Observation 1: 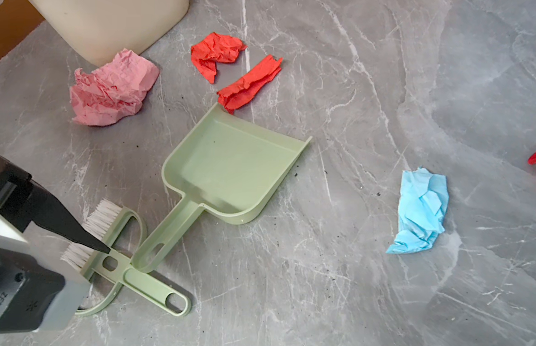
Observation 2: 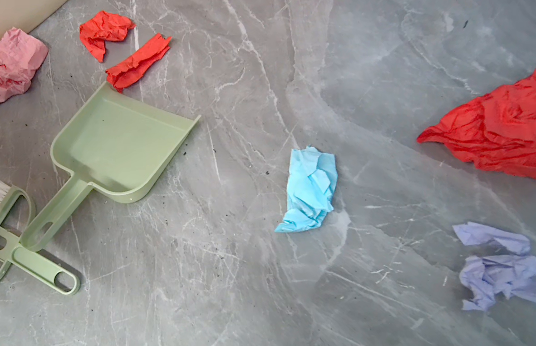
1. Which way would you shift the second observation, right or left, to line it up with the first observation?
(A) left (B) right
(B)
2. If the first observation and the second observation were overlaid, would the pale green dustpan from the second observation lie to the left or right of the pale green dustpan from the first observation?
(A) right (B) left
(B)
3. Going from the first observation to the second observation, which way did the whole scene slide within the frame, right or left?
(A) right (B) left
(B)
